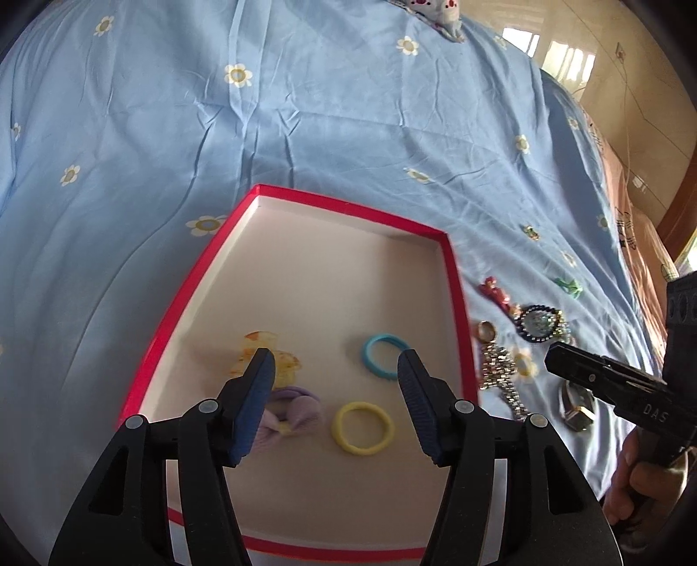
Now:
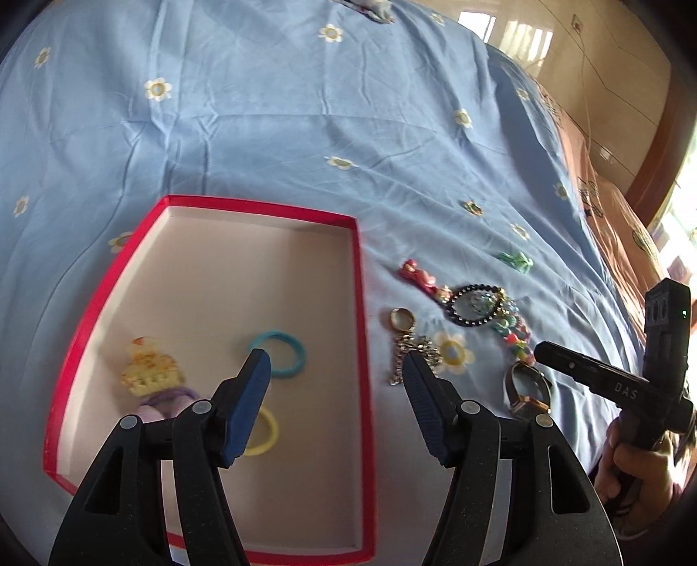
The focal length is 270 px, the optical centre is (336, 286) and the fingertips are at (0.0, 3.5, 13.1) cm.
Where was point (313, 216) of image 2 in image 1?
[408, 226]
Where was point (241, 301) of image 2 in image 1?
[348, 301]
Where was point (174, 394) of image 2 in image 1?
[290, 393]
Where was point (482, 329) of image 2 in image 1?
[543, 345]
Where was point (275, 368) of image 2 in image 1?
[387, 370]
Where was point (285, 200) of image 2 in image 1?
[379, 207]
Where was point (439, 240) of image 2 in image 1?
[510, 261]
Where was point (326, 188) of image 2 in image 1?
[412, 200]
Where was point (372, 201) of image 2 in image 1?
[454, 218]
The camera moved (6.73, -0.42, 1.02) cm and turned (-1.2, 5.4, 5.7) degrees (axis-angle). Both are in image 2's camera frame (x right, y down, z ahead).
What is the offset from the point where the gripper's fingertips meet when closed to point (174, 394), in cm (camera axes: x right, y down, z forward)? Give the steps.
Match in image 1: (290, 393)
Lens distortion: too large to triangulate
Estimated depth ≈ 13.9 cm
Right of the camera ≈ -10.3 cm
Down from the camera ≈ 6.9 cm
From the fingertips = (right, down, depth) - fingertips = (-10.3, 6.9, 13.9) - (0.0, 3.5, 13.1) = (-10.3, 3.4, 0.8) cm
Would closing now pinch that exact spot? no
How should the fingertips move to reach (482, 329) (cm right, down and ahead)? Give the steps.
Match in image 1: (543, 345)
Lens distortion: too large to triangulate
Estimated depth ≈ 24.0 cm
Right of the camera ≈ 14.7 cm
Down from the camera ≈ 4.4 cm
From the fingertips = (right, down, depth) - fingertips = (14.7, 4.4, 24.0) - (0.0, 3.5, 13.1) = (14.7, 0.9, 10.9) cm
Would closing now pinch that exact spot? no
